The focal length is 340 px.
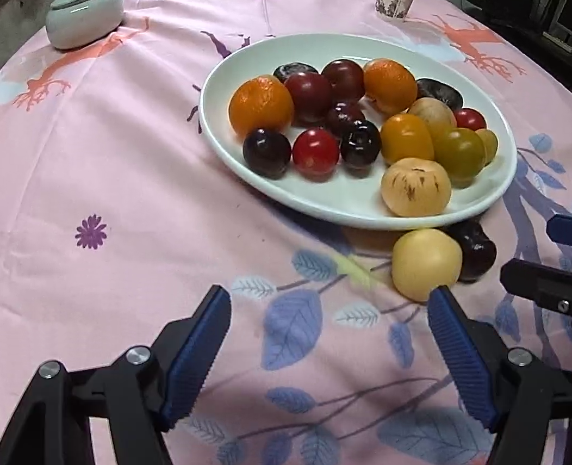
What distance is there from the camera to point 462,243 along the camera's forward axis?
169mm

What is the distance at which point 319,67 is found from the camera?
1.004 feet

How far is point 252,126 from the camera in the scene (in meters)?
0.21

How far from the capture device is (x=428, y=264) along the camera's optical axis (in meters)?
0.15

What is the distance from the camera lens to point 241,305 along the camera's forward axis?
0.564 ft

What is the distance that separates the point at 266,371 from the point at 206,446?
0.05m

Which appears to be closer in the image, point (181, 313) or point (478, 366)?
point (478, 366)

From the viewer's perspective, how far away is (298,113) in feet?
0.78

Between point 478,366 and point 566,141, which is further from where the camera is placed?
point 566,141

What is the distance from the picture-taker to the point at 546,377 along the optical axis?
0.06 metres

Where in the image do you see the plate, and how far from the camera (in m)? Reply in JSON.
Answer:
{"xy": [241, 167], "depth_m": 0.183}

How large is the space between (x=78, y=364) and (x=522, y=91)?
51.5 cm

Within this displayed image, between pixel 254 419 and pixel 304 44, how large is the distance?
325mm

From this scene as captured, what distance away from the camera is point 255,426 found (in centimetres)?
13.7

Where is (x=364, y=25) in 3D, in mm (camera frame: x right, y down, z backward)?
(108, -303, -415)

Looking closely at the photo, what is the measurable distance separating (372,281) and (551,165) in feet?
0.78

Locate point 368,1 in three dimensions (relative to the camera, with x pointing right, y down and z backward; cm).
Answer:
(14.0, -42.1, -49.1)

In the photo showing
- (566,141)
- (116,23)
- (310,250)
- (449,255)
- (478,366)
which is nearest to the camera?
(478,366)
